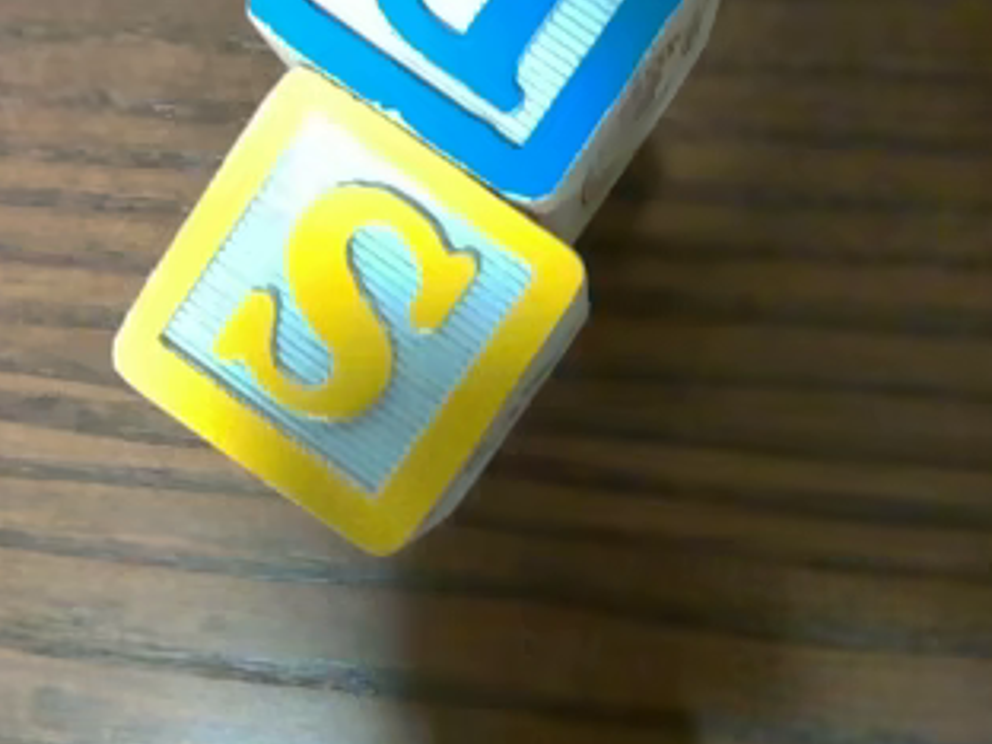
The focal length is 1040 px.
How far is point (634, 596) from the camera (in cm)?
11.4
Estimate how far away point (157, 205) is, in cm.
11.4
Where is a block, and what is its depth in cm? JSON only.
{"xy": [357, 313], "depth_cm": 8.4}
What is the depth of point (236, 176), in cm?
8.3
